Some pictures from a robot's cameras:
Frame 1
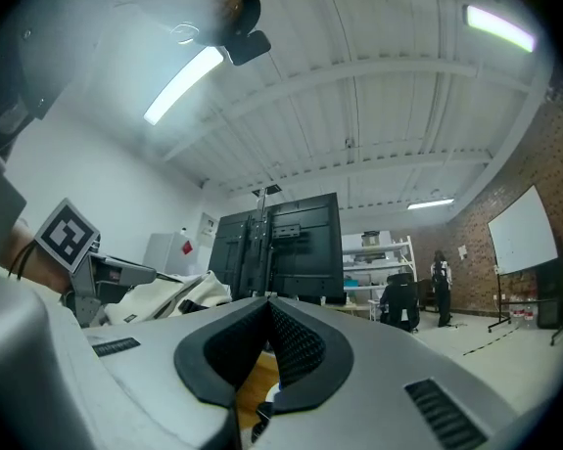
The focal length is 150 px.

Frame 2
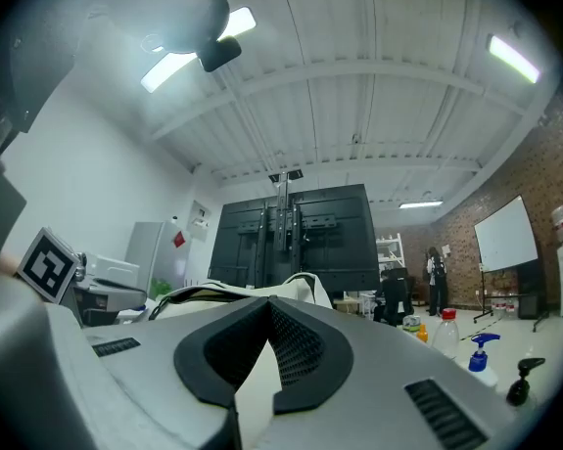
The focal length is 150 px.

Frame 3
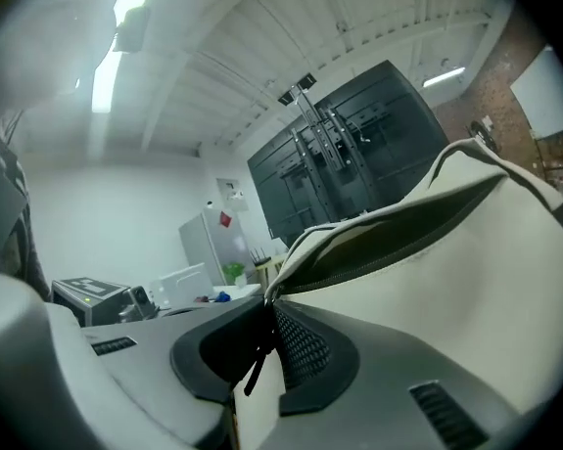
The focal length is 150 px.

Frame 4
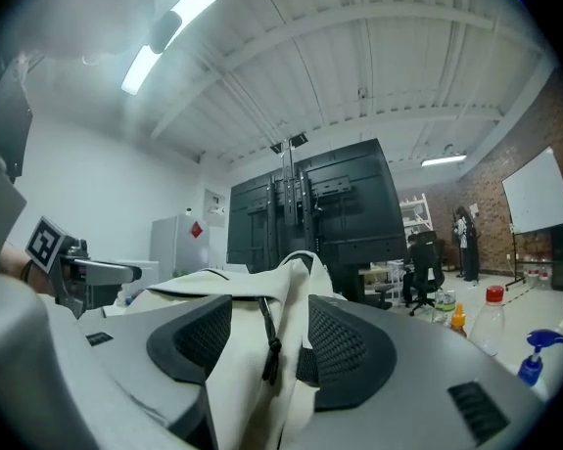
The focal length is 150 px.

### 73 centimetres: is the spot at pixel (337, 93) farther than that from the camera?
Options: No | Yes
Yes

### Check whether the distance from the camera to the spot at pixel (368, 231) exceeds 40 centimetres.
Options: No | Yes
Yes

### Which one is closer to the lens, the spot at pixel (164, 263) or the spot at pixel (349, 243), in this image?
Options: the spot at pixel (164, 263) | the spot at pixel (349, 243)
the spot at pixel (349, 243)

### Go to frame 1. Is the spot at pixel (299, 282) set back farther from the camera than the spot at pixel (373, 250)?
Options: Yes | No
No

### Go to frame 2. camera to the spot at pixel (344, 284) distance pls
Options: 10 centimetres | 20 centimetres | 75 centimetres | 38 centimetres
75 centimetres

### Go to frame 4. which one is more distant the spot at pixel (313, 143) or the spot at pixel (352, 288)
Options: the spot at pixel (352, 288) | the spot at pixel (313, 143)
the spot at pixel (313, 143)

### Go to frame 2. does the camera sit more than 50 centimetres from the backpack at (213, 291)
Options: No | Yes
No

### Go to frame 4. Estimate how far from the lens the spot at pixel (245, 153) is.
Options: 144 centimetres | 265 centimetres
265 centimetres

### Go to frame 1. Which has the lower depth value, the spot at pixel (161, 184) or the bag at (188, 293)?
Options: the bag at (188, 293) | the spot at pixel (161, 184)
the bag at (188, 293)

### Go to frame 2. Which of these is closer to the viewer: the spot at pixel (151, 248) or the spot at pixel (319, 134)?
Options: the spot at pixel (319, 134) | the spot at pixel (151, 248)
the spot at pixel (151, 248)

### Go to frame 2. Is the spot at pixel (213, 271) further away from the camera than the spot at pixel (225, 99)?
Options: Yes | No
No

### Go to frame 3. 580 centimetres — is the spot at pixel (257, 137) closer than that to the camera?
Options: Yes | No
Yes

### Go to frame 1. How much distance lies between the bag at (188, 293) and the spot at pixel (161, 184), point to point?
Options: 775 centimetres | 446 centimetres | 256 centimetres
256 centimetres

